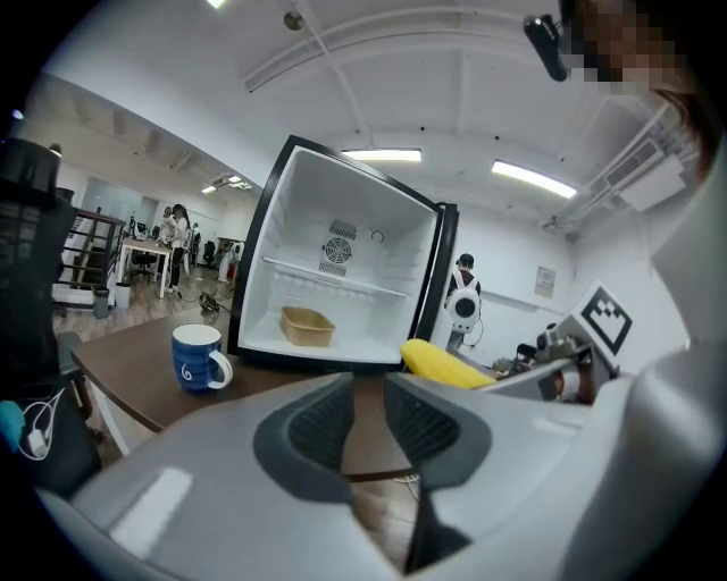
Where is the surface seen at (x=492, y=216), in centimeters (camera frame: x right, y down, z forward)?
(275.4, -160.3, 305.0)

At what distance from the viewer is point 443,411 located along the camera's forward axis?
0.202 ft

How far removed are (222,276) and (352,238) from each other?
16.274 feet

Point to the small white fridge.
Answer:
[340,284]

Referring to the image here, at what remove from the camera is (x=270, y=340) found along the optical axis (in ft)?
1.116

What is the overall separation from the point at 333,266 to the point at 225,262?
4.918 meters

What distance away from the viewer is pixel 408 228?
1.723 ft

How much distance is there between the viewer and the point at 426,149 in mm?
2285

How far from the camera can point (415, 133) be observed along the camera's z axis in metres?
2.054

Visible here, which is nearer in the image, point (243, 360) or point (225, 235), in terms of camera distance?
point (243, 360)

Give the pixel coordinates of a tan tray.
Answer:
[306,326]

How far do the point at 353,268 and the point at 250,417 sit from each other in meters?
0.550

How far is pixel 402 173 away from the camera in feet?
9.897

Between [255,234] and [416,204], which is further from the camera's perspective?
[416,204]

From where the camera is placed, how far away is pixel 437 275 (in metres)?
0.411

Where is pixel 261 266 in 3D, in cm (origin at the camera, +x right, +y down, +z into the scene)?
(-22.1, -5.1, 33.2)

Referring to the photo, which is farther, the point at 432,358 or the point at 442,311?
the point at 442,311

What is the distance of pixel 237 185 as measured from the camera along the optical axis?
146.60 inches

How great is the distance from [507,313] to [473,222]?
6.652 ft
